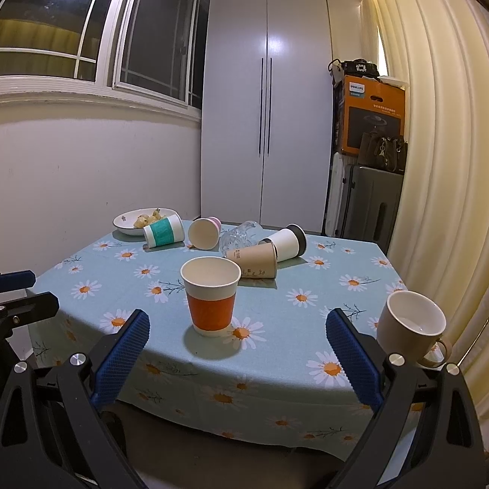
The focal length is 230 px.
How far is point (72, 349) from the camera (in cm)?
34.0
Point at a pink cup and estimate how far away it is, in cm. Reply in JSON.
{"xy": [204, 233], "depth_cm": 54.3}
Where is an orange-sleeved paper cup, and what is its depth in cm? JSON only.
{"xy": [211, 295], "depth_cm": 26.1}
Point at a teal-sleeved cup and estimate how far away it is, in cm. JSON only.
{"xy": [164, 230], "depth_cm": 53.8}
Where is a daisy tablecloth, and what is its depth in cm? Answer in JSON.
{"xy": [314, 339], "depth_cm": 29.6}
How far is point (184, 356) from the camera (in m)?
0.264
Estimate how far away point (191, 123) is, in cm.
154.7
